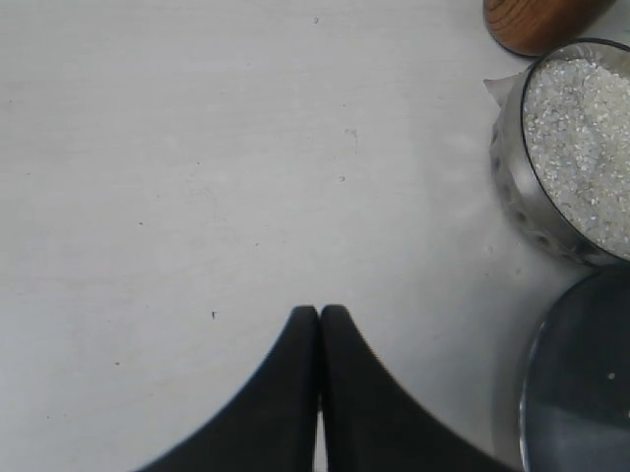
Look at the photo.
The bowl at column 514, row 203 sideways from the fingers: how far in centimetres?
=> It comes to 11.5 cm to the right.
How far past the fingertips, in the pointing direction, is the bowl at column 514, row 203 in centimetres?
=> 16.7 cm forward.
